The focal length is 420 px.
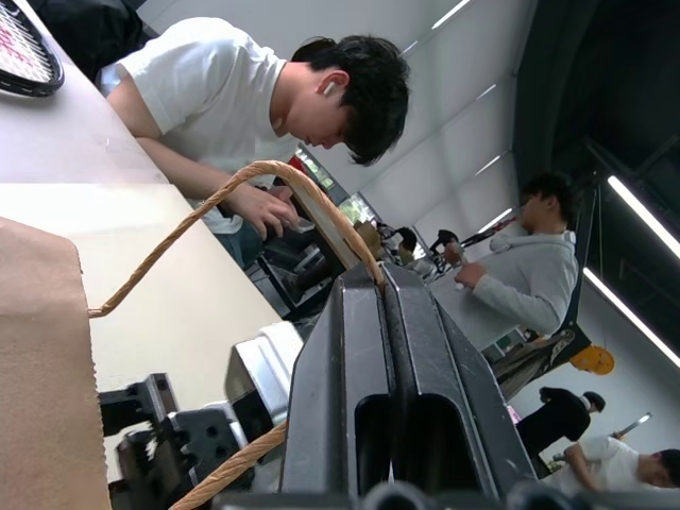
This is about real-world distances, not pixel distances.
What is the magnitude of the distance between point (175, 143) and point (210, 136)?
0.228 feet

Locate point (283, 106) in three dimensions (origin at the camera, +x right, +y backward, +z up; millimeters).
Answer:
(-115, -864, 311)

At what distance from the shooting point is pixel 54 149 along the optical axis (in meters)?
0.45

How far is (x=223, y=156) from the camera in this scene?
899mm

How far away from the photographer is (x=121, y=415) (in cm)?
19.4

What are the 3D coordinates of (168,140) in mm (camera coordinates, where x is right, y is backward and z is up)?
(-334, -820, 229)

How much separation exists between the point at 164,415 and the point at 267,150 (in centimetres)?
82.6

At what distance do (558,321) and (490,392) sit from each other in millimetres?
1411

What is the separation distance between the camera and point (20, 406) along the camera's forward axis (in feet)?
0.42

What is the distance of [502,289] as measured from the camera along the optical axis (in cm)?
136.0

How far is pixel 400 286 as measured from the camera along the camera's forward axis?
0.08 m

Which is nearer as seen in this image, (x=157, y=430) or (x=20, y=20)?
(x=157, y=430)

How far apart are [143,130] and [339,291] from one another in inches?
31.51

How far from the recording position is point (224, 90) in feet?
2.63

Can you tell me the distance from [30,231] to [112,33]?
0.83 meters

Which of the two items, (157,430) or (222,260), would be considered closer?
(157,430)

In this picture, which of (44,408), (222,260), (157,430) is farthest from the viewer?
(222,260)

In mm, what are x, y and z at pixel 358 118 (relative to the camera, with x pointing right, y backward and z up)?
(38, -814, 270)

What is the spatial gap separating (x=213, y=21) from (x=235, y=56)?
9.4cm

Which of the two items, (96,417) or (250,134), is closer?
(96,417)

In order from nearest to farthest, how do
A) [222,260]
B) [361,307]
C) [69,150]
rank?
1. [361,307]
2. [69,150]
3. [222,260]

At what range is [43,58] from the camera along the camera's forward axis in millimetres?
542

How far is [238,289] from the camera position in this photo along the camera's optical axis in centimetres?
63.3
